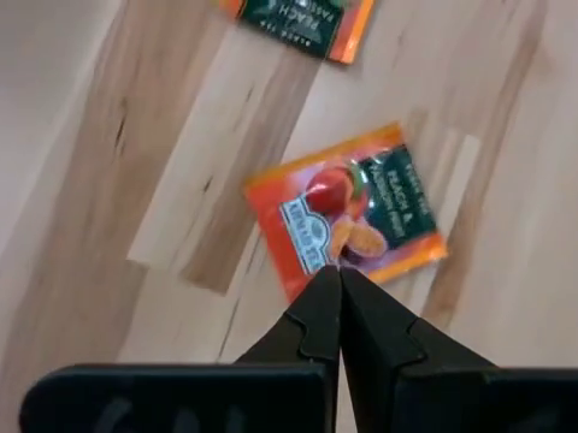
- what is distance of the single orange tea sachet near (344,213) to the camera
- approx. 17.3 centimeters
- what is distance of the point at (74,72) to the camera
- approx. 16.4 centimeters
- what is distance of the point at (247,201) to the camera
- approx. 17.1 centimeters
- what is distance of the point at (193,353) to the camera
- approx. 16.6 centimeters
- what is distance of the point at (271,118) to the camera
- approx. 17.4 centimeters
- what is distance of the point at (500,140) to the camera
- approx. 18.8 centimeters
